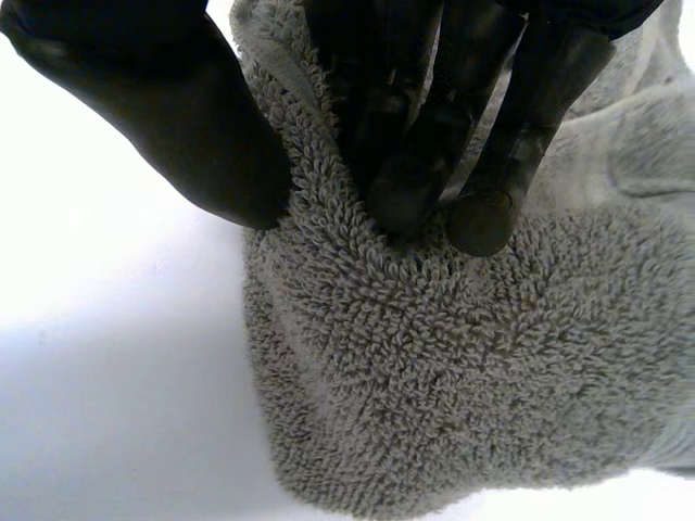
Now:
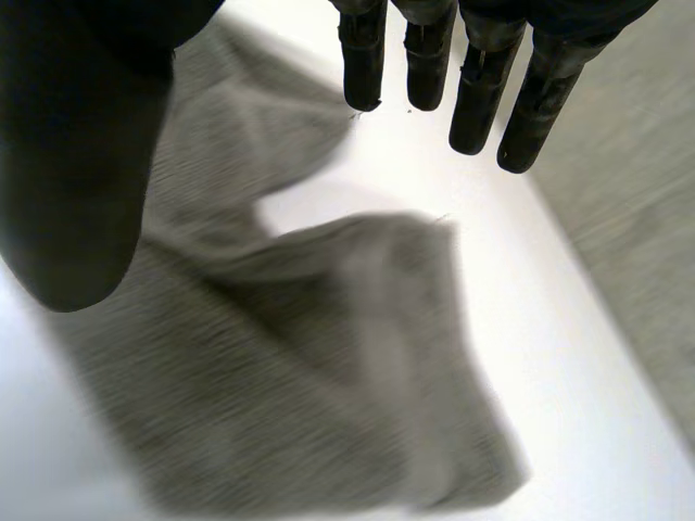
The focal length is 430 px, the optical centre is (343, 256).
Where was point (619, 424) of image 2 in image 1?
out of view
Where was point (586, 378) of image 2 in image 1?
out of view
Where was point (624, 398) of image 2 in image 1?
out of view
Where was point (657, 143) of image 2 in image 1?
out of view
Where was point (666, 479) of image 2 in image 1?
out of view
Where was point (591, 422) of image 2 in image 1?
out of view
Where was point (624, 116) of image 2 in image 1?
out of view
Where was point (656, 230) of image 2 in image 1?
out of view
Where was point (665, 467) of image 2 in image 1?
out of view
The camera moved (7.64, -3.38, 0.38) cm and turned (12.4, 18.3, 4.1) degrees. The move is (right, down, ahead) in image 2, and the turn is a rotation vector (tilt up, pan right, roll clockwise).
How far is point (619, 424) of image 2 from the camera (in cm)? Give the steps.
Match in image 1: out of view, so can't triangulate
Depth by eye ≈ 49.5 cm
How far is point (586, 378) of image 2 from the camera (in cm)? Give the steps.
Match in image 1: out of view, so can't triangulate
Depth by eye ≈ 50.0 cm
